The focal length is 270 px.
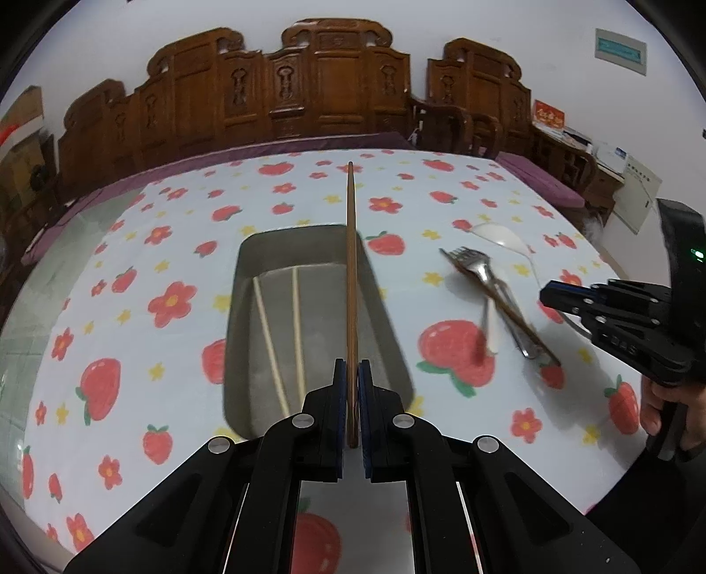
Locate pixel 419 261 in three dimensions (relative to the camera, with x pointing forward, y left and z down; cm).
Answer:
(32.6, -8.3, -4.8)

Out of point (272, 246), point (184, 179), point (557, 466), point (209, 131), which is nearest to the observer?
point (557, 466)

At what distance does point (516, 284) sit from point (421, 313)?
0.153 metres

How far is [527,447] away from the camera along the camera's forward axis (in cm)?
17.4

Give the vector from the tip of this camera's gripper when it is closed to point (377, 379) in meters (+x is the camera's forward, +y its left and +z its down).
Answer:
(0.091, -0.022, 0.032)

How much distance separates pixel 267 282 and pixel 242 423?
6.37 inches

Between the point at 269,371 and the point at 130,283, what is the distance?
26.5 centimetres

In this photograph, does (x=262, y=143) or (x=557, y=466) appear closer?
(x=557, y=466)

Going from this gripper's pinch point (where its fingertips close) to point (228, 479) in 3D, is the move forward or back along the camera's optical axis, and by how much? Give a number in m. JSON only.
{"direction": "back", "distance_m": 0.078}

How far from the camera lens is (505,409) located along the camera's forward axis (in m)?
0.200

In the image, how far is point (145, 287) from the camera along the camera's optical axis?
0.284 meters

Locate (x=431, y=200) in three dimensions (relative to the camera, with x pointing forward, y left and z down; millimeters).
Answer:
(442, -140, -176)

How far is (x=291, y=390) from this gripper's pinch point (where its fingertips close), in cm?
10.1

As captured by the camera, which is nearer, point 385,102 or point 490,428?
point 490,428

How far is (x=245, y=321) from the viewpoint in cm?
23.8

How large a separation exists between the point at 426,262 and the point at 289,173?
0.355m

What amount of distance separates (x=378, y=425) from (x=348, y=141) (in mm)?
1188

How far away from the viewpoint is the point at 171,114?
86.2cm

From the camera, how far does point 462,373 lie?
22.6 centimetres

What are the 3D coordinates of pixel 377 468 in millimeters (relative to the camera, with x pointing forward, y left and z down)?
(61, -6, 44)

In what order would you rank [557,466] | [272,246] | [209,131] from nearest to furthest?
[557,466]
[272,246]
[209,131]

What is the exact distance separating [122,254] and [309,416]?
1.544ft

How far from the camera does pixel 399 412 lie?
8.2 cm

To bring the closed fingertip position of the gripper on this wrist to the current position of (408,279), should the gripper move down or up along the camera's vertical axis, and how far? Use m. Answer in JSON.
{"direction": "up", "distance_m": 0.058}

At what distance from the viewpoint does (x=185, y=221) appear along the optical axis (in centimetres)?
38.6

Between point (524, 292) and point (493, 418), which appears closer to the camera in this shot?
point (493, 418)

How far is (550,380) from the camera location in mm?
216
